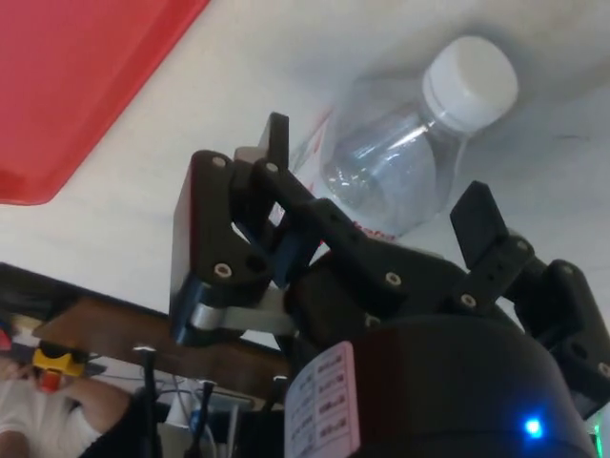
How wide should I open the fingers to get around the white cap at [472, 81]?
about 3.4cm
